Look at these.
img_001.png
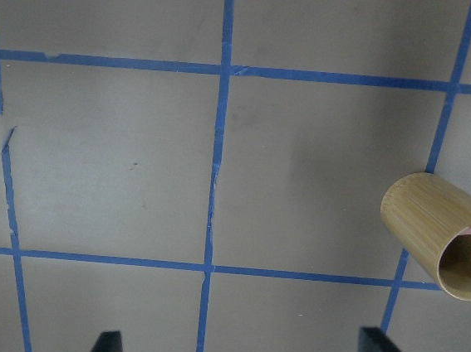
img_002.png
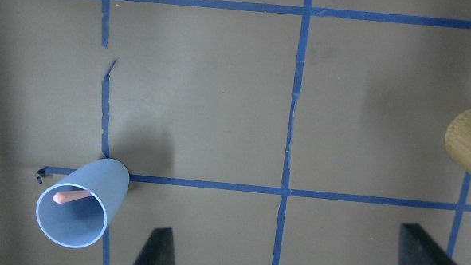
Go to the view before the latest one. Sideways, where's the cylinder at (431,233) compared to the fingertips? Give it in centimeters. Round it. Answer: My estimate is 19 centimeters to the right.
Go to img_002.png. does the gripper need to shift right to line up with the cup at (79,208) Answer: no
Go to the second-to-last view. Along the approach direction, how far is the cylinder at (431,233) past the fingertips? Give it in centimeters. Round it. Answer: Around 19 centimeters to go.
